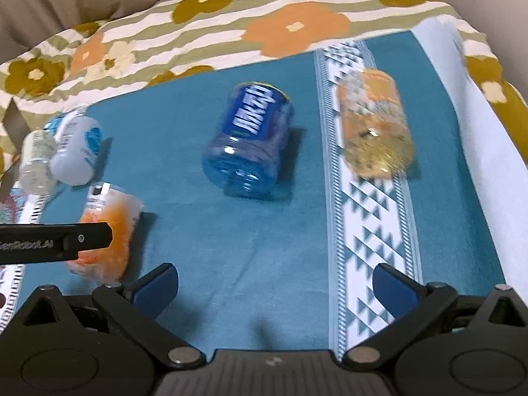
Compared with the white cup seen at column 78, row 155, is the yellow-orange cup seen at column 377, row 124 farther from the camera or closer to it?
closer
So to get the flowered striped cover seen at column 228, row 23 to the white cup seen at column 78, row 155, are we moving it closer to the camera or farther from the camera?
closer
Is the flowered striped cover seen at column 228, row 23 to the left or right of the white cup seen at column 78, row 155 in the image?
right
Moving the flowered striped cover seen at column 228, row 23 so it sits at the blue cup seen at column 250, row 143: farther from the camera, or closer to the camera?
closer
